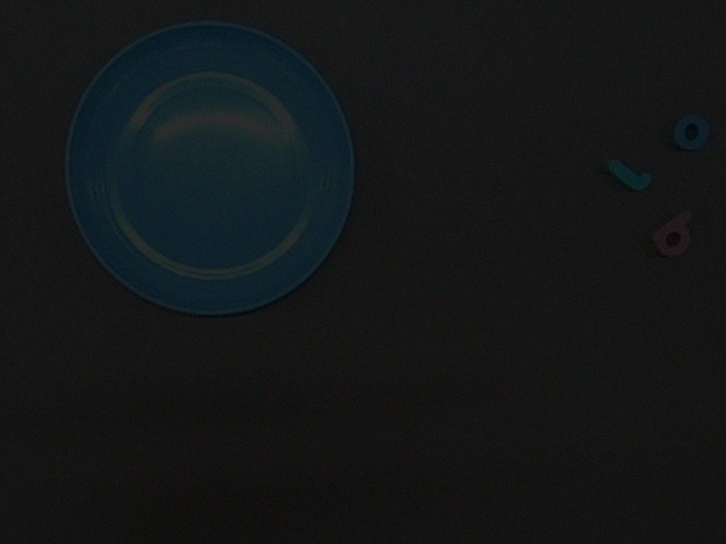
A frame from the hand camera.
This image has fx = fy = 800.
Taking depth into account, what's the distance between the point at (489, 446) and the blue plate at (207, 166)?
298mm
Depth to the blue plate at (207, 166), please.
562mm
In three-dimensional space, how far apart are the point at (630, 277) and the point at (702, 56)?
162mm
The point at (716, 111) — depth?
608mm
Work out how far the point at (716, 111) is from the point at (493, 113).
161mm
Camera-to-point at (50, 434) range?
567mm
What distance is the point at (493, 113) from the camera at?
587mm
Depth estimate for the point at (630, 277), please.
612mm
